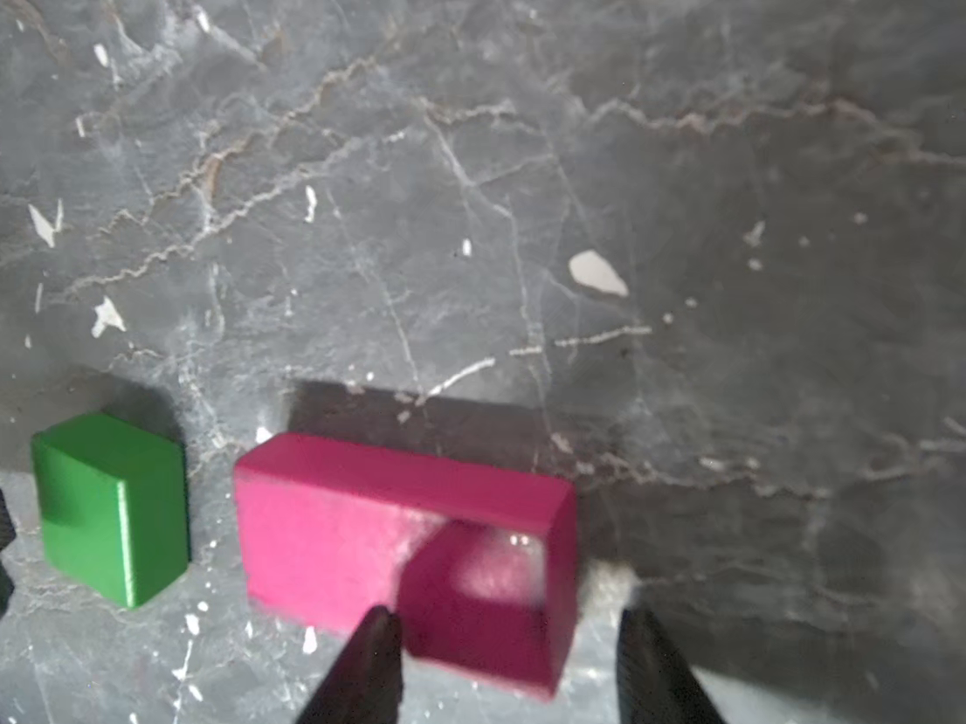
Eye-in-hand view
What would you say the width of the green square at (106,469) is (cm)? That'd be about 3.2 centimetres.
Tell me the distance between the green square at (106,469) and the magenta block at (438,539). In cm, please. About 7.7 centimetres.
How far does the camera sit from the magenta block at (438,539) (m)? The magenta block at (438,539) sits about 0.092 metres away.
